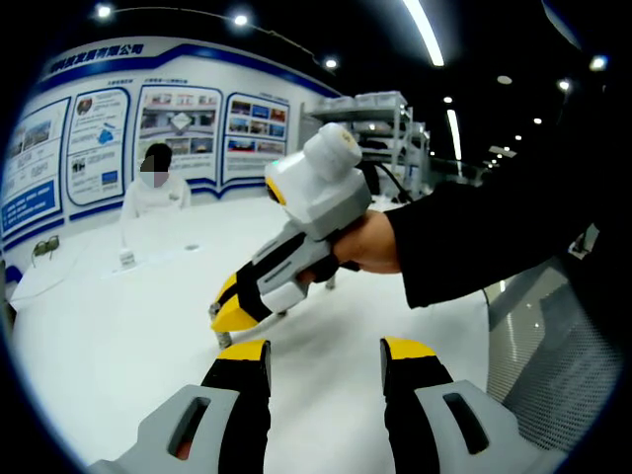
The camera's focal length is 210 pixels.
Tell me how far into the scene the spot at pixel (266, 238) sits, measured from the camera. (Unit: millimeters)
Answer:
538 mm
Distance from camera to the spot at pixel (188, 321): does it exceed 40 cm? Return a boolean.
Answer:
false
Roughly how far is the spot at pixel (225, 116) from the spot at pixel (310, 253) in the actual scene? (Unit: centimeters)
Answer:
242.4 cm
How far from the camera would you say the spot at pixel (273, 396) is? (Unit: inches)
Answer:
5.8 in
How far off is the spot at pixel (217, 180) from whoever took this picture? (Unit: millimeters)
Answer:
2055 mm
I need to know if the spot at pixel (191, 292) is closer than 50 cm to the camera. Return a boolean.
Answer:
true
